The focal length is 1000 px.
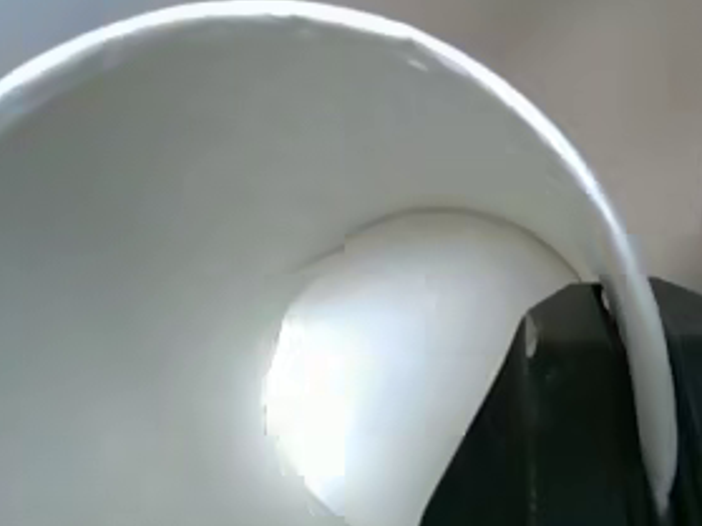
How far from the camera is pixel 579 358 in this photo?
69mm

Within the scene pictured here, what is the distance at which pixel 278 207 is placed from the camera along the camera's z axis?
11.8cm

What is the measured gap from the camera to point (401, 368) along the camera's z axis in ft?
0.423

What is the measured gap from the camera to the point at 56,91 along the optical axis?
0.242 ft

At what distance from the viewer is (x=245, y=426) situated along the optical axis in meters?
0.130

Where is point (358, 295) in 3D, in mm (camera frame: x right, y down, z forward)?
(1, 4, 131)

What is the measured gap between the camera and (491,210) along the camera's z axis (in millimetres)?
126

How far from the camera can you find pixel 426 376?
0.420 ft

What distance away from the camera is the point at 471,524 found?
6.2cm

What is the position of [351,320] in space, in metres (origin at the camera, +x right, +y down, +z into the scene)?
(0.000, 0.007, 0.131)

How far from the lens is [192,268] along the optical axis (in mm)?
116

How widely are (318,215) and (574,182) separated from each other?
2.09 inches

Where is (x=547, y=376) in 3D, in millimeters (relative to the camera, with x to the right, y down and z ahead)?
(14, 8, 68)
